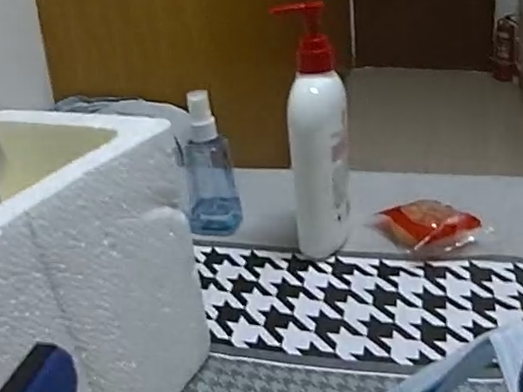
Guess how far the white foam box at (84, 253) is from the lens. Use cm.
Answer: roughly 22.3cm
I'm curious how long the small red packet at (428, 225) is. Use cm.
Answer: roughly 8.6cm
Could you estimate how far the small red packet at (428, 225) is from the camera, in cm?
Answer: roughly 42.3cm
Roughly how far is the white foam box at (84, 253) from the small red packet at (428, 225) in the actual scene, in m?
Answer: roughly 0.283m
